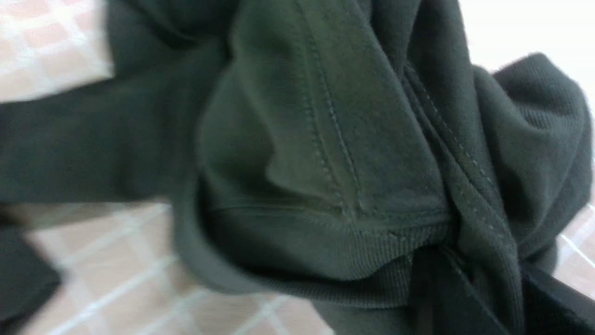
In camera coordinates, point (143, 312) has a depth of 29.3 cm.
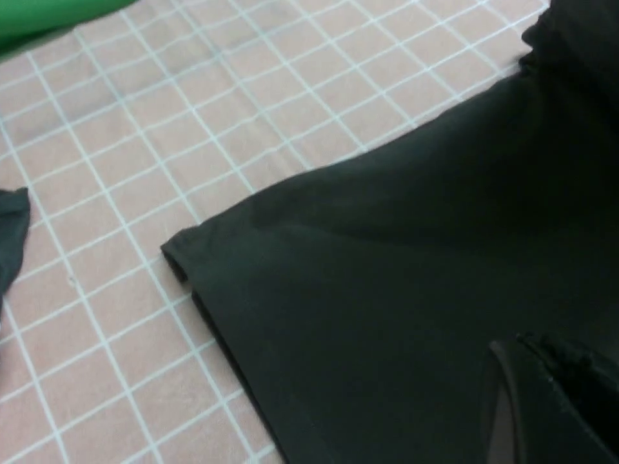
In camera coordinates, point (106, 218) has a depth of 44.3 cm.
